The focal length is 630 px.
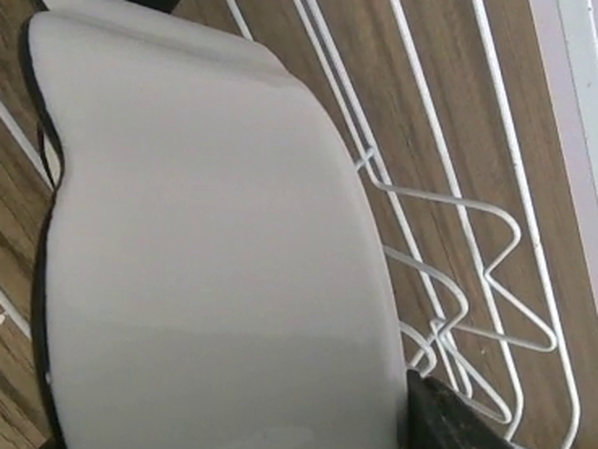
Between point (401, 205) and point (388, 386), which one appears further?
point (401, 205)

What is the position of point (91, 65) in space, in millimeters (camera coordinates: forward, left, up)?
(78, 26, 20)

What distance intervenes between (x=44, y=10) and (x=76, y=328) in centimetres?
4.5

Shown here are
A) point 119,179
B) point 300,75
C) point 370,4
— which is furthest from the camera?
point 370,4

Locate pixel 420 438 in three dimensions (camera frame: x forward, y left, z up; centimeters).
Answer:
(8.0, -1.5, -2.6)

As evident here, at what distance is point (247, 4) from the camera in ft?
0.817

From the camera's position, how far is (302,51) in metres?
0.276

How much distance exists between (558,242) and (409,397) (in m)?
0.455

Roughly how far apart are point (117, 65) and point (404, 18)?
0.272 metres

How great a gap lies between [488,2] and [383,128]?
0.131 metres

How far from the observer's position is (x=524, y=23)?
0.425 metres

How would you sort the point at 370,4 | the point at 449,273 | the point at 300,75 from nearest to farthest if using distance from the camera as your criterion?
the point at 300,75 < the point at 370,4 < the point at 449,273

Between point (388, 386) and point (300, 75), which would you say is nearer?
point (388, 386)

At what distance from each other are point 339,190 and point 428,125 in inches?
10.92

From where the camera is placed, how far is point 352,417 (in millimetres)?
85

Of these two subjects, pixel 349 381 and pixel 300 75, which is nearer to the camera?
pixel 349 381

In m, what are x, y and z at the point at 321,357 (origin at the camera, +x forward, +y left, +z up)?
(0.083, -0.003, -0.017)

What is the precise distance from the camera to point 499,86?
0.405 meters

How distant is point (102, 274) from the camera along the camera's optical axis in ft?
0.225

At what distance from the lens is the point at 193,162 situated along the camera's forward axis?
79 millimetres

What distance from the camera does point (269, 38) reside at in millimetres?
260

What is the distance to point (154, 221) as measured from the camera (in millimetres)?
74

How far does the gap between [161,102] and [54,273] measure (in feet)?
0.088
